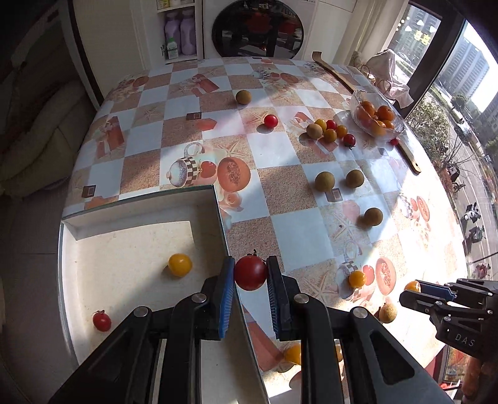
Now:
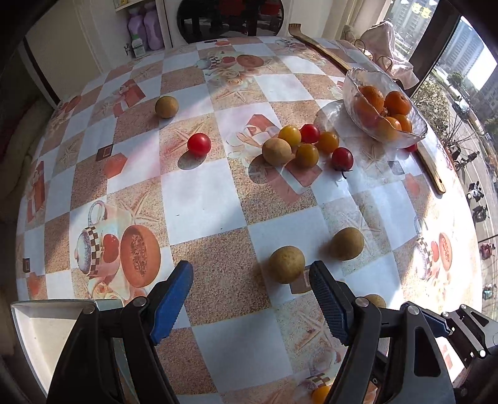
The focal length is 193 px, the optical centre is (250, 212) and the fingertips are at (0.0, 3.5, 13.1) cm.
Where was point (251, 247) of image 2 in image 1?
[304, 174]
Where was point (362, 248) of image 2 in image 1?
[363, 183]
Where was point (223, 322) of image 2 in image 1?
[290, 213]
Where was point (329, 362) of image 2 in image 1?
[355, 252]
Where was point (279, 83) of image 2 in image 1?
[309, 96]
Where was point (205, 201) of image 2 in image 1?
[276, 150]
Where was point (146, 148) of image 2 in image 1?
[231, 118]
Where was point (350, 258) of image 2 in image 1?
[357, 186]
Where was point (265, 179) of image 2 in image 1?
[308, 145]
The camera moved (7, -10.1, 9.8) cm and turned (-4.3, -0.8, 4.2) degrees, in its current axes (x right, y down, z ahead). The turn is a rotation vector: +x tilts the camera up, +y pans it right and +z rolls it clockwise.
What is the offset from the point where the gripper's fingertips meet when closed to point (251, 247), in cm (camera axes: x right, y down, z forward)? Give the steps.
In image 1: (304, 174)
Lens distortion: small
With the camera's turn undone = (304, 174) rotated by (4.3, 0.8, -4.2) degrees = (304, 154)
Disparity in y = 154 - 247 = -93 px
Pixels from centre = 154 - 212 = -58 px
Depth = (focal length * move down - pixels from centre * move ahead) / disparity = (193 * (-10.1) - (-58) * 9.8) / (-93) = (-1949.3 - (-568.4)) / (-93) = -1380.9 / (-93) = 14.8 cm
Right of the camera = (x - centre x) * depth / focal length = (251 - 250) * 14.8 / 193 = 0.1 cm
Down from the camera = (y - centre y) * depth / focal length = (247 - 212) * 14.8 / 193 = 2.7 cm
Offset = (right, down, depth) - fingertips = (0.1, 2.7, 14.8) - (0.0, 3.5, 13.1) = (0.1, -0.8, 1.7) cm
Between the fingers? no
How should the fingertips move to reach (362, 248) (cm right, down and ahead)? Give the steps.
In image 1: (363, 183)
Lens distortion: too large to triangulate
Depth by eye: about 12.9 cm
Right of the camera: about 8.6 cm
Down from the camera: about 2.8 cm
Offset = (right, down, depth) - fingertips = (8.6, 2.8, 12.9) - (0.0, 3.5, 13.1) = (8.6, -0.7, -0.2) cm
Between the fingers? no
